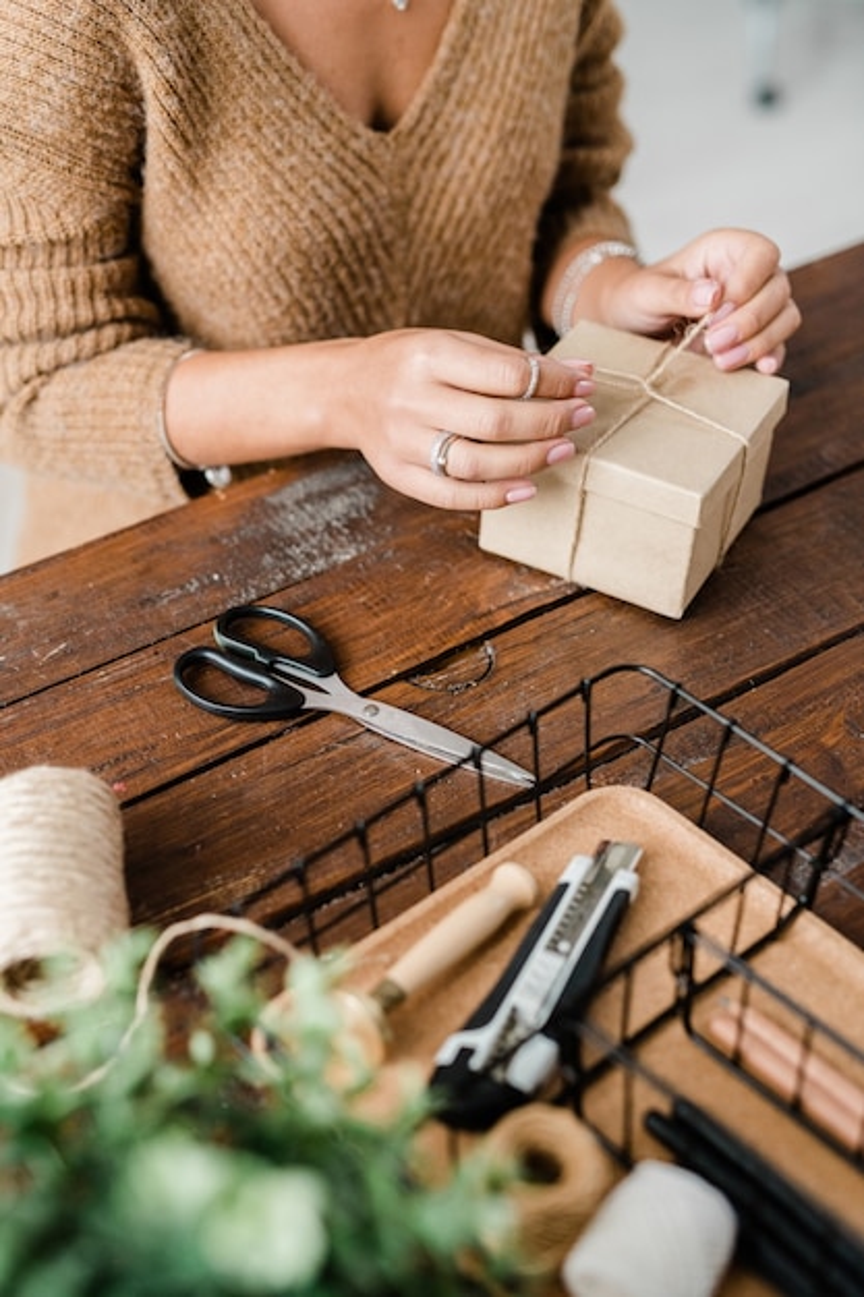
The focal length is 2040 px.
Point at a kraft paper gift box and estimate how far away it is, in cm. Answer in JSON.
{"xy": [647, 473], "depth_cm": 87.1}
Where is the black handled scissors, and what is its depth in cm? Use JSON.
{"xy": [315, 690], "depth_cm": 87.6}
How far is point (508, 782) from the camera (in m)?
0.835
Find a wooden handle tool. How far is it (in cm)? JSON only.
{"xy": [458, 933], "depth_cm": 74.3}
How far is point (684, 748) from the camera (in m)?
0.853
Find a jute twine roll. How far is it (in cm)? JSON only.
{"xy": [552, 1177], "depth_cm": 67.5}
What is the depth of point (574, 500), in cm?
89.7
